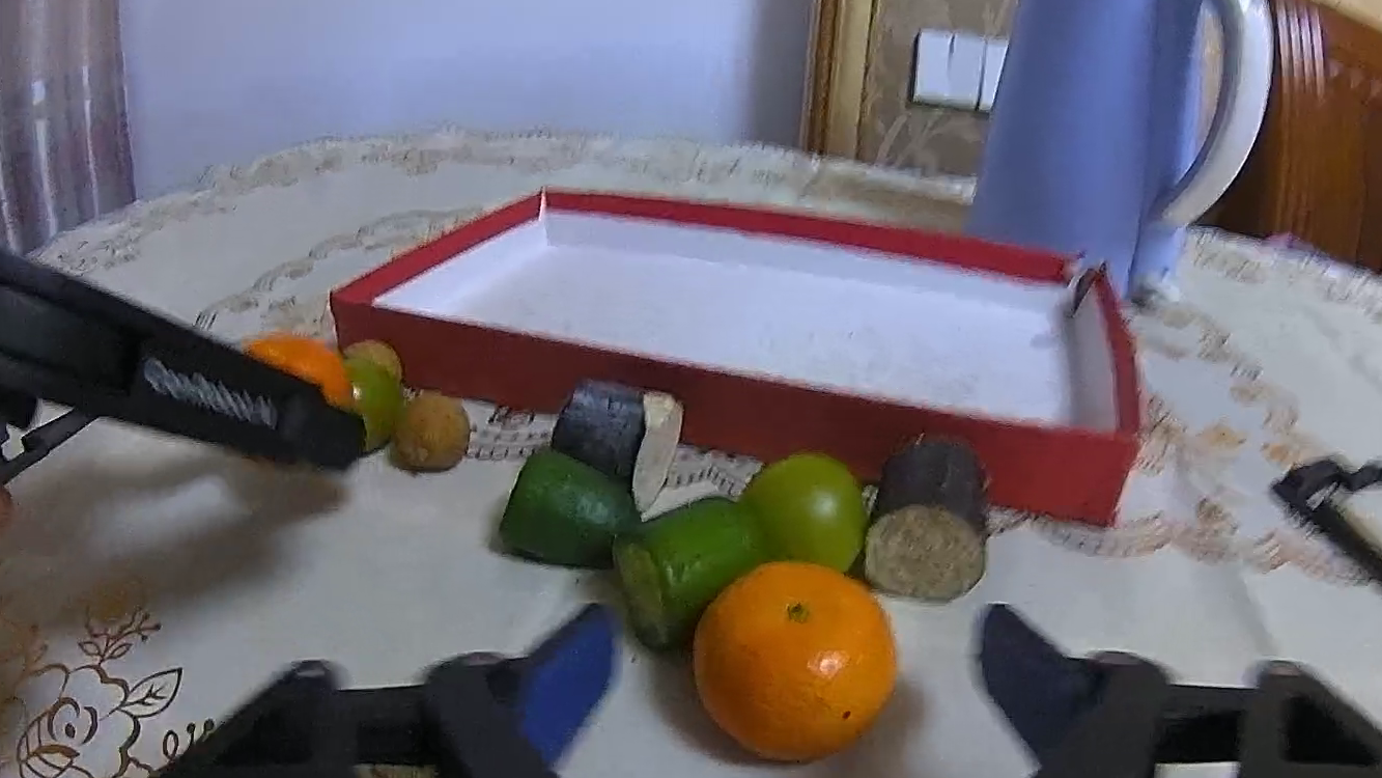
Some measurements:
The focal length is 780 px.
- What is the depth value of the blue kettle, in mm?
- About 426 millimeters
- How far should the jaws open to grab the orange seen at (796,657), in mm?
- About 42 millimeters
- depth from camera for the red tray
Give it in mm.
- About 355 millimeters
